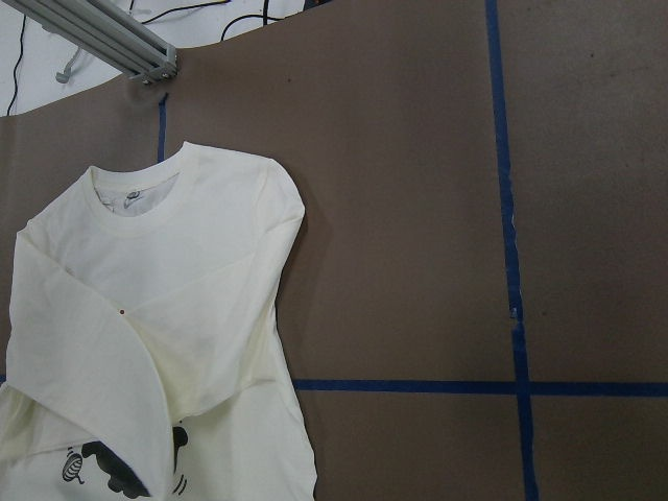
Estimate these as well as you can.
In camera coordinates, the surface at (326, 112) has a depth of 504 mm.
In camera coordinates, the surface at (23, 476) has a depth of 606 mm.
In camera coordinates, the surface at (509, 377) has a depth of 383 mm.
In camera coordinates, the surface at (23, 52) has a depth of 969 mm.
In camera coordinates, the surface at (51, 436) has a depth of 596 mm.
